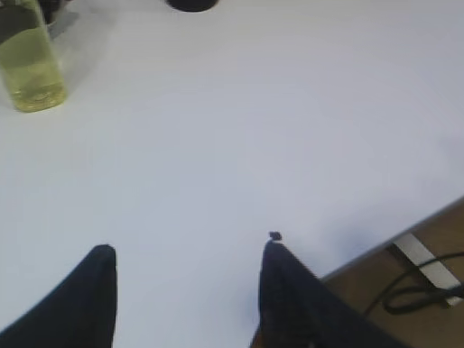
Q: How should I move, left or right, to get my gripper in line with the bottle near (2,4)? Return JSON.
A: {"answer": "left"}
Q: From the gripper's perspective, how far above or below its aim is the bottle near (2,4)? [centimeters] No need to be exact. Return JSON. Positive means down.
A: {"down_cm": -6}
Q: Going 47 centimeters along the direction the fingers point: short of the bottle near (2,4) still? Return JSON.
A: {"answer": false}
